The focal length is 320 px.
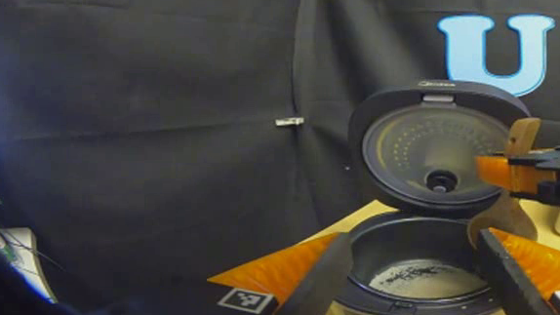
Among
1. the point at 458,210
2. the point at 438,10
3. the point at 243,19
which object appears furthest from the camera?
the point at 243,19

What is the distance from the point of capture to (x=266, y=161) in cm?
117.3

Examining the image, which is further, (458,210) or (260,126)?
(260,126)

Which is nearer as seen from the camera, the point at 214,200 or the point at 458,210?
the point at 458,210

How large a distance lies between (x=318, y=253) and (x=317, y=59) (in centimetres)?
102.9

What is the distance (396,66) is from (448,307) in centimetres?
82.1

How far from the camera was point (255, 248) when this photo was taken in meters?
1.23

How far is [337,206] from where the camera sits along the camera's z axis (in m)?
1.23

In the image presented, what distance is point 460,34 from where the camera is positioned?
71.0 centimetres

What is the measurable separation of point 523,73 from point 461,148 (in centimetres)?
56.1

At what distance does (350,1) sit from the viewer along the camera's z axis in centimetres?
90.4

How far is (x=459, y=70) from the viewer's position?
0.75 meters

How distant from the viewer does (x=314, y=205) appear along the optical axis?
1279mm

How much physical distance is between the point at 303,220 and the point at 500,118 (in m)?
1.16

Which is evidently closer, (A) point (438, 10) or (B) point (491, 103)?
(B) point (491, 103)

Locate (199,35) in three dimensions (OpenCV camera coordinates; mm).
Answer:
(-286, -405, 901)

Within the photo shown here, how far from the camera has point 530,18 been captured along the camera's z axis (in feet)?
1.81

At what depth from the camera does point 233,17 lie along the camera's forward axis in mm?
942

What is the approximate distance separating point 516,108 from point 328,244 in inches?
9.87

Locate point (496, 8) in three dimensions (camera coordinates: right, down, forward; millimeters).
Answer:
(571, -479, 612)

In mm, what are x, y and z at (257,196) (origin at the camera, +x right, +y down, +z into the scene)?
(-94, 167, 1188)

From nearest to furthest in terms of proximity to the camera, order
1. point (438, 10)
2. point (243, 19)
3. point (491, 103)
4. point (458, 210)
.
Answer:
point (491, 103)
point (458, 210)
point (438, 10)
point (243, 19)

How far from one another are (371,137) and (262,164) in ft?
2.63
